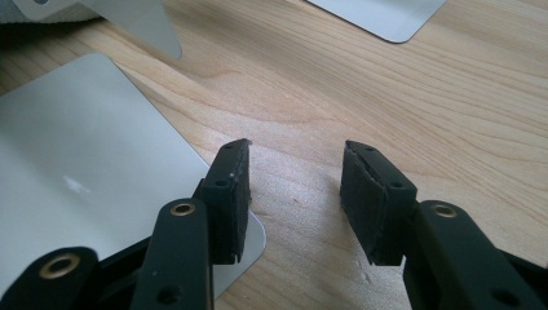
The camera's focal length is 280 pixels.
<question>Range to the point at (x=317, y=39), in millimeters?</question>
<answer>156 millimeters</answer>
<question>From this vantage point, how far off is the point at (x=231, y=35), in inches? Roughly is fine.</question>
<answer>6 inches</answer>
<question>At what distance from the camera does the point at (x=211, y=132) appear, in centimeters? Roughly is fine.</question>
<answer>12 centimeters</answer>
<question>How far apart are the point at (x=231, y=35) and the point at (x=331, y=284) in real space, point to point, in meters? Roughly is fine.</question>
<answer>0.13 meters</answer>
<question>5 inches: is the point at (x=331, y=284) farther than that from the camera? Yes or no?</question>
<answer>No</answer>
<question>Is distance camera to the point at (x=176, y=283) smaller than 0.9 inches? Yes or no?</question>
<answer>No</answer>
